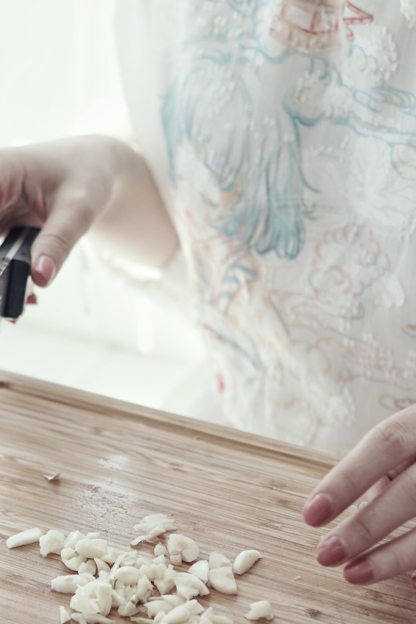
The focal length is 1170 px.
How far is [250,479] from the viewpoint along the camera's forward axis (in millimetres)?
805

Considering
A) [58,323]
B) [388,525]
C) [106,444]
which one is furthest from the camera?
[58,323]

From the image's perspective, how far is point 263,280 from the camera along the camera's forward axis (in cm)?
106

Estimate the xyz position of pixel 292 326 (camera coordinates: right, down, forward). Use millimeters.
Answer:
(76, 13, 1054)

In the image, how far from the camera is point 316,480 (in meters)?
0.80

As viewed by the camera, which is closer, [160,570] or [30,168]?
[160,570]

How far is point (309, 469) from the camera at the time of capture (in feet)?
2.68

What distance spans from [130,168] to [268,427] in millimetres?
284

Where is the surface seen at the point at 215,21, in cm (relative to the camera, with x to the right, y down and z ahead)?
(1, -26, 104)

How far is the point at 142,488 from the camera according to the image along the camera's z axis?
0.80 m

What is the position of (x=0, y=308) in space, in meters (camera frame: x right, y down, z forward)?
(-0.15, 0.00, 0.87)

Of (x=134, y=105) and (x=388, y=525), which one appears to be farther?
(x=134, y=105)

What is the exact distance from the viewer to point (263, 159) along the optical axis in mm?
1017

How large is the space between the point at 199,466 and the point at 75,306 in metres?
0.88

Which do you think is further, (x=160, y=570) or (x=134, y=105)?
(x=134, y=105)

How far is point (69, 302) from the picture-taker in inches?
65.6

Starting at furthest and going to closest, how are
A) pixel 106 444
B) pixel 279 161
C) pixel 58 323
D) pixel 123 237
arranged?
pixel 58 323 → pixel 123 237 → pixel 279 161 → pixel 106 444

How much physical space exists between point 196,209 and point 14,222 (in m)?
0.20

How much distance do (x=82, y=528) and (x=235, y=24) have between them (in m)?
0.49

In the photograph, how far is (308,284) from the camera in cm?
102

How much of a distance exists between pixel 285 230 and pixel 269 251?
0.03 metres

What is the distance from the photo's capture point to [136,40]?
3.80 feet

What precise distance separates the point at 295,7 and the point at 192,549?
1.58ft
